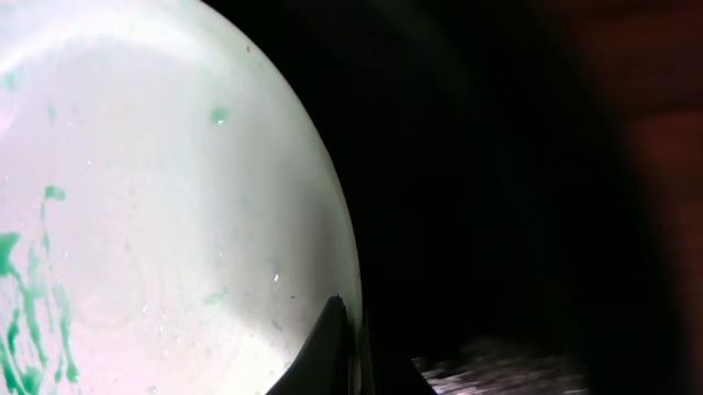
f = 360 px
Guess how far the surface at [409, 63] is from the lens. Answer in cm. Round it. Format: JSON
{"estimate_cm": 10}
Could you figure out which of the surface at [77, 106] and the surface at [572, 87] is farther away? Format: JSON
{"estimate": "surface at [77, 106]"}
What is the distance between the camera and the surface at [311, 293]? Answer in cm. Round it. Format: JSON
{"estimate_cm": 10}
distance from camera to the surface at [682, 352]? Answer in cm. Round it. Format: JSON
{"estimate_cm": 9}
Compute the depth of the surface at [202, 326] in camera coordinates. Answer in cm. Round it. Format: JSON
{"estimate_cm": 11}
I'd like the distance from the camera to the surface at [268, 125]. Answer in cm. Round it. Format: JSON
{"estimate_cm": 10}
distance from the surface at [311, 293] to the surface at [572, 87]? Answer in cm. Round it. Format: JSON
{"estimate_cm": 9}
